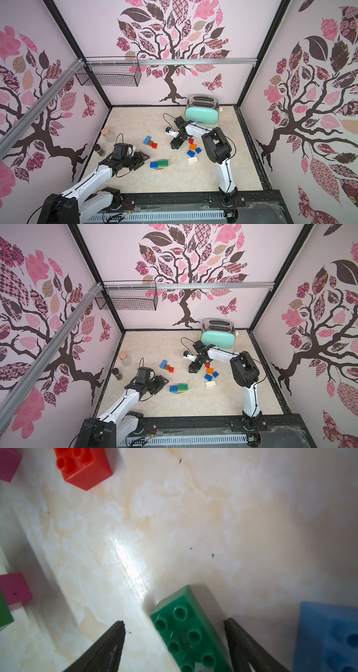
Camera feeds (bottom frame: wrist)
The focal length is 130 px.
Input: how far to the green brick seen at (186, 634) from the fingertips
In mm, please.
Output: 12 mm.
